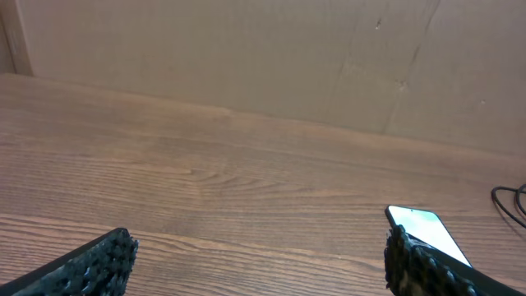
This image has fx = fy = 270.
**Question:** left or right of the gripper, the phone?
**Answer:** Pretty sure it's right.

**Question:** Along the gripper's axis, how far is the phone ahead of the jaws?
**Answer:** About 20.9 centimeters along the axis.

